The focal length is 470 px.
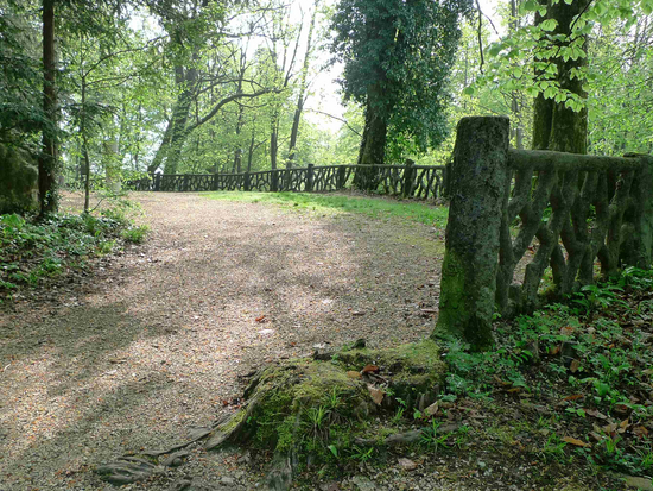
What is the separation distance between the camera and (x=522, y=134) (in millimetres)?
31105

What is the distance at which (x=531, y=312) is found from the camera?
14.7 ft

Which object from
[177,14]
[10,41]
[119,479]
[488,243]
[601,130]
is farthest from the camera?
[601,130]

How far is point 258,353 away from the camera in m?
4.39

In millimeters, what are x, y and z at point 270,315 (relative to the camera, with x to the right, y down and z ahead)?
(-652, 811, 5396)

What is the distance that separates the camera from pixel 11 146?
28.1 feet

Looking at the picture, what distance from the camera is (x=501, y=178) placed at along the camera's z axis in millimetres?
3694

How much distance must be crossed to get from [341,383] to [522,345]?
1.64m

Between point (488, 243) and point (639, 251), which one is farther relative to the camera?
point (639, 251)

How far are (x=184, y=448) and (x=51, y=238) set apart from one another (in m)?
5.66

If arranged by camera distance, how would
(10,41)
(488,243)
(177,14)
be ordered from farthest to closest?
(177,14), (10,41), (488,243)

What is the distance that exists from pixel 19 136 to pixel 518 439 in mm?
8709

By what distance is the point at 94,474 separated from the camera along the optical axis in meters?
2.70

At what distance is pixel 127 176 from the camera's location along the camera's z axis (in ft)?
31.5

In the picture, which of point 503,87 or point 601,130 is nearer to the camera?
point 503,87

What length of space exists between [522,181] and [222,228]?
748 cm

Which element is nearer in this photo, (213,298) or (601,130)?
(213,298)

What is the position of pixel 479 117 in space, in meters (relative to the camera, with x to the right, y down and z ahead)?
(1.14, -0.95, 3.65)

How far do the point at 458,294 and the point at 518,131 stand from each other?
1033 inches

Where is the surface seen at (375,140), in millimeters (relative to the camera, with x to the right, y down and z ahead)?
(1888, -4008, 18740)

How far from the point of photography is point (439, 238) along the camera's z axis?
9047 millimetres

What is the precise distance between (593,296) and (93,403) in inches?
186

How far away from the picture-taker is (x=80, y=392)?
3735 millimetres
